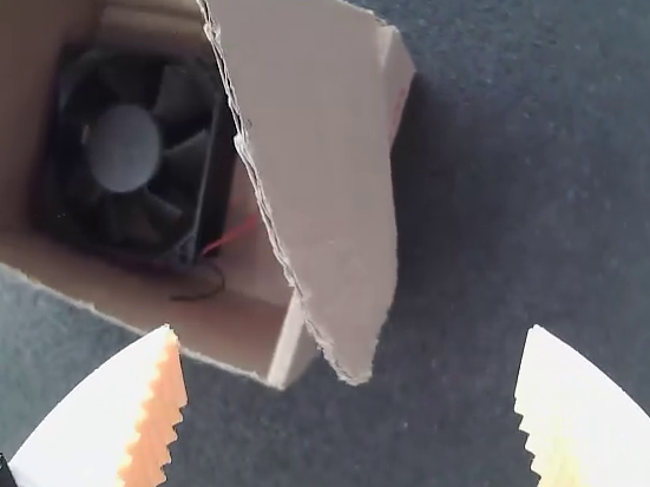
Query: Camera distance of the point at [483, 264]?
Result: 11.2 inches
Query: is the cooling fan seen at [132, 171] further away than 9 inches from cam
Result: yes
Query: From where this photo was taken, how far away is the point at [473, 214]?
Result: 11.1 inches
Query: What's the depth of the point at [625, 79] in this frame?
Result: 10.3 inches
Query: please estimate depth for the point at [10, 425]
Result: 14.0 inches
